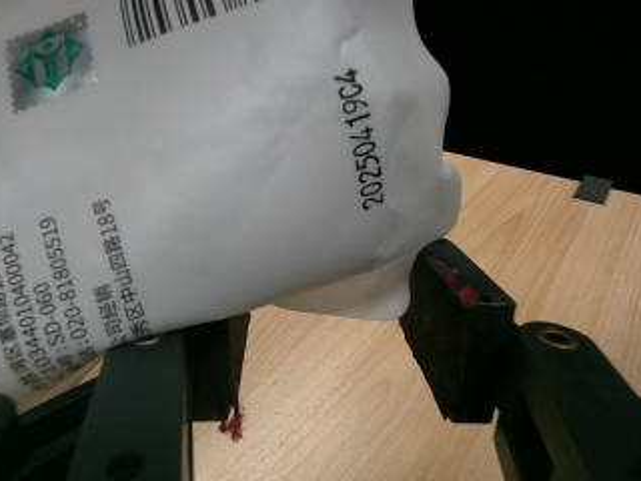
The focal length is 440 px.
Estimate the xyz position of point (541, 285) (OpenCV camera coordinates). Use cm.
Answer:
(13.1, 2.7, 27.0)

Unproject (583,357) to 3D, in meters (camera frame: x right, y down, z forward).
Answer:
(0.038, 0.017, 0.066)

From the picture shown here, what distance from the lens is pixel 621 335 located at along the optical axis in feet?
0.78

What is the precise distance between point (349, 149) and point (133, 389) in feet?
0.13

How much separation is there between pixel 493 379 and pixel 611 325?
0.21 metres

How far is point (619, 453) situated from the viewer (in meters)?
0.05

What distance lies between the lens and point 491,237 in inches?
12.31

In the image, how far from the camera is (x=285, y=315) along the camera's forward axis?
24.4cm

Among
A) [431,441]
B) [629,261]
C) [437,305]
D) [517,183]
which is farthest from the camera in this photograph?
[517,183]

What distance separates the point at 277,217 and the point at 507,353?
45mm

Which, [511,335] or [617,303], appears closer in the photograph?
[511,335]

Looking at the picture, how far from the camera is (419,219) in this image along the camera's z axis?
66 mm

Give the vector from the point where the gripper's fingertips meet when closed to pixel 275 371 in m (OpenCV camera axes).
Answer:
(-0.022, 0.057, 0.098)

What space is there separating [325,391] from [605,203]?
28.2cm

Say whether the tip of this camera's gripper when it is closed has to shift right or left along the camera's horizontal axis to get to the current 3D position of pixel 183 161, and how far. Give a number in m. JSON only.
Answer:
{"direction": "left", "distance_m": 0.017}

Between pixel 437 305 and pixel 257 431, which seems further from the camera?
pixel 257 431

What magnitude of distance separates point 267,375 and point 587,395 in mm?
169

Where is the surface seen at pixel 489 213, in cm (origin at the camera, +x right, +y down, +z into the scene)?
(12.7, -2.0, 34.0)

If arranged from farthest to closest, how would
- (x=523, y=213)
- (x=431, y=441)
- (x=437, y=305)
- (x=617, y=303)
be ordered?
(x=523, y=213) > (x=617, y=303) > (x=431, y=441) > (x=437, y=305)

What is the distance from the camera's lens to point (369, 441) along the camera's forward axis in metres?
0.18

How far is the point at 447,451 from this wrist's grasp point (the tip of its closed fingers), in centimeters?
11.5

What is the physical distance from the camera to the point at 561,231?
1.050 feet

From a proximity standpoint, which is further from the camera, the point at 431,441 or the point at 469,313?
the point at 431,441

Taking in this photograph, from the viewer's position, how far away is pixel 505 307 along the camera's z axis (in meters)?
0.07

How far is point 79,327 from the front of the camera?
0.171 ft

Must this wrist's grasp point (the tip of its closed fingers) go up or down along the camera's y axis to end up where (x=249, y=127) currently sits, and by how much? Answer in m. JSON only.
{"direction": "up", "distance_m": 0.022}

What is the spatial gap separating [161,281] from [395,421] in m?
0.17
